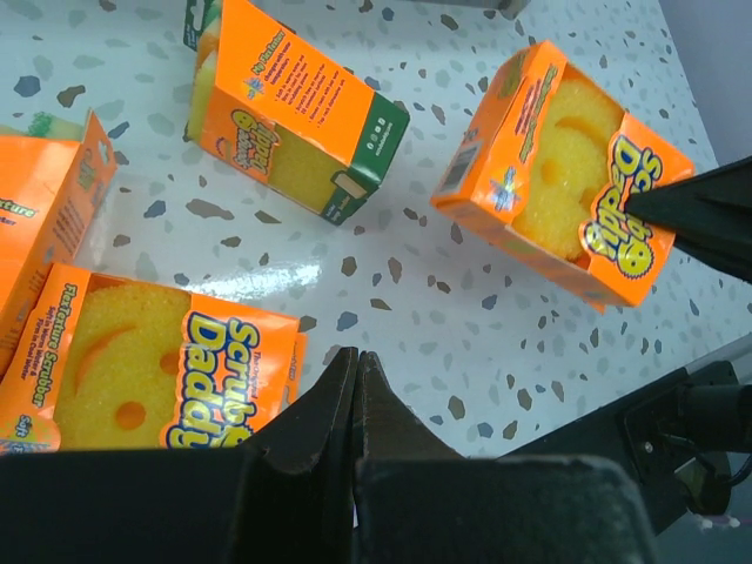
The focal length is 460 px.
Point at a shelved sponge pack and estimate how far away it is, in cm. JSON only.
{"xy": [277, 111], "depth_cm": 26.8}
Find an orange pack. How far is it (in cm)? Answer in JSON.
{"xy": [123, 363], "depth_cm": 23.5}
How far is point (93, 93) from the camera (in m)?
0.29
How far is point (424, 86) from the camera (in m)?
0.42
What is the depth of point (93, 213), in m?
0.28
